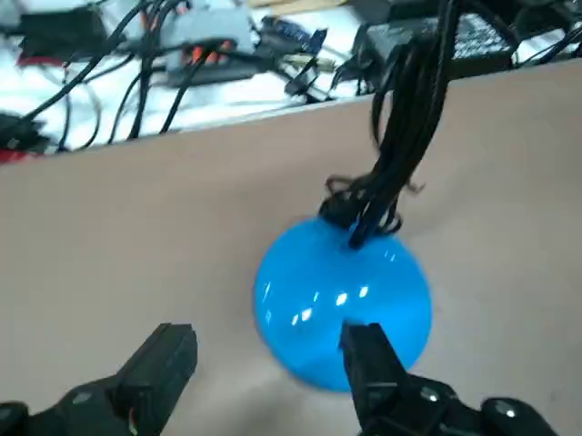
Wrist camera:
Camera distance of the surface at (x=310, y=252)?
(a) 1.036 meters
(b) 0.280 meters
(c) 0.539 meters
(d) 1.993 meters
(b) 0.280 meters

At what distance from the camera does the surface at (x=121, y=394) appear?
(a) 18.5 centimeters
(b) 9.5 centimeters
(b) 9.5 centimeters

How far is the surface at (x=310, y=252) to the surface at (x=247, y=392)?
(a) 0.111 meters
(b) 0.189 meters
(a) 0.111 meters

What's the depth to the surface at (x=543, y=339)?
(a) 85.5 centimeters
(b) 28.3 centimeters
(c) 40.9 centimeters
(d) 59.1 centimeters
(b) 28.3 centimeters

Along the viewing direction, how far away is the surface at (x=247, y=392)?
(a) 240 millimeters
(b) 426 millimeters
(a) 240 millimeters

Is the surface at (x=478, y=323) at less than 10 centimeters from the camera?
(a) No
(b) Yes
(a) No

